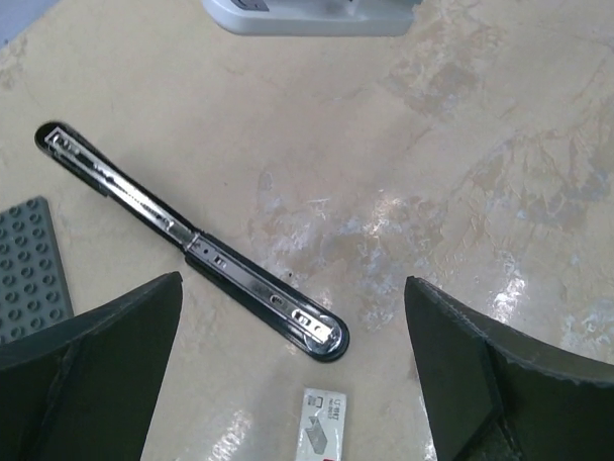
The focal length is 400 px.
From the fingertips, the nearer of the stapler at [250, 5] and the white box at [320, 443] is the stapler.
